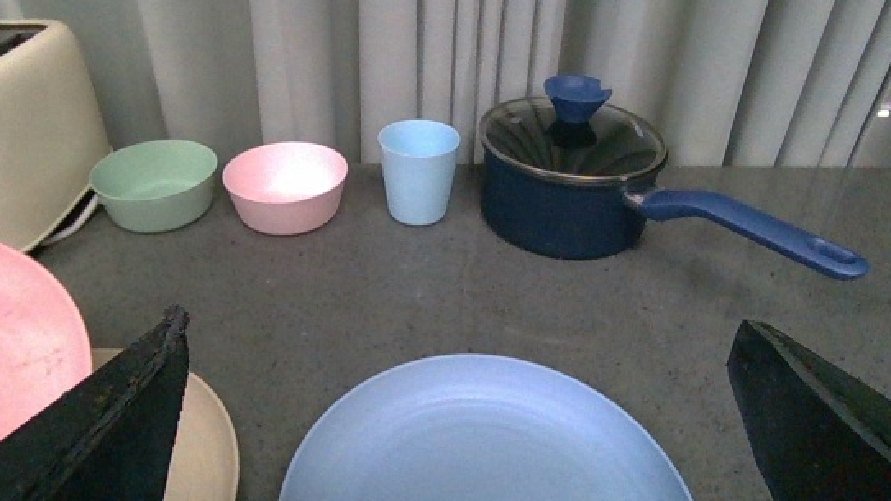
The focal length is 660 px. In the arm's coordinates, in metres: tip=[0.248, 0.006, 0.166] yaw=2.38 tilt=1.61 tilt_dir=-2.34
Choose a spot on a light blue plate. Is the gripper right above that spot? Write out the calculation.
Light blue plate: pixel (468, 464)
Going straight down, the gripper lands: below the image
Error right in the image ≈ 0.026 m
Error up in the image ≈ 0.190 m
Image right, in the arm's axes = (cos(yaw), sin(yaw)) = (cos(2.38), sin(2.38)) = (-0.724, 0.690)
Image up, in the arm's axes = (-sin(yaw), cos(yaw)) = (-0.690, -0.724)
Move = error right × image right + error up × image up = 0.026 × (-0.724, 0.690) + 0.190 × (-0.690, -0.724) = (-0.150, -0.120) m
New position = tip + move = (0.248, 0.006) + (-0.150, -0.120) = (0.098, -0.114) m
Distance to move = √((-0.150)² + (-0.120)²) = 0.192 m
Lined up (within 0.02 m)? 0.192 ≥ 0.02, so no
